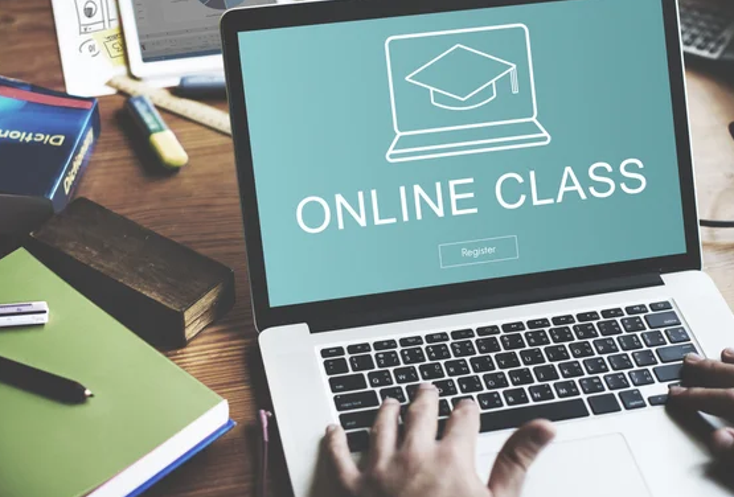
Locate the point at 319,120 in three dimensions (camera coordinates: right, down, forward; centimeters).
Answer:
(-5, -12, 83)

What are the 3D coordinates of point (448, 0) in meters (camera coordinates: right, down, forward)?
(0.08, -0.25, 0.85)

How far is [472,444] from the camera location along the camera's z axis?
0.70 meters

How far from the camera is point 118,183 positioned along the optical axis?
1.02 meters

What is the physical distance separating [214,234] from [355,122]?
9.0 inches

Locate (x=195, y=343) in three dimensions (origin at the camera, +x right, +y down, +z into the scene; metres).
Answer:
(-0.17, 0.09, 0.84)

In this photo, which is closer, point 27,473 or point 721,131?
point 27,473

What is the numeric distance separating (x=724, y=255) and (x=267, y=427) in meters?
0.55

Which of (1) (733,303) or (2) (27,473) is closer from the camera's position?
(2) (27,473)

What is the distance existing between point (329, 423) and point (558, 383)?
21 centimetres

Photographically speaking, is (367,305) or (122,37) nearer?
(367,305)

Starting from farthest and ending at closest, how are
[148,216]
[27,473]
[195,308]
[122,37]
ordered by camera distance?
[122,37], [148,216], [195,308], [27,473]

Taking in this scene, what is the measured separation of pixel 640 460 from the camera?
2.34ft

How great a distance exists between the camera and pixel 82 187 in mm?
1010

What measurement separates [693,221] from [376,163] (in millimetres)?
337

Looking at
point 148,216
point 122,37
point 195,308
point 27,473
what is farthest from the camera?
point 122,37

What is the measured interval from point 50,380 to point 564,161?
0.53 m

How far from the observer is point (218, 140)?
108cm

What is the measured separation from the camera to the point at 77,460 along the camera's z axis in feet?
2.15

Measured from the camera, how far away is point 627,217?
2.87 ft

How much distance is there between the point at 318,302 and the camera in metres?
0.82

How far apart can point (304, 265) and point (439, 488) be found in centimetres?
26

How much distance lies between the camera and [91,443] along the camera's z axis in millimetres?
668
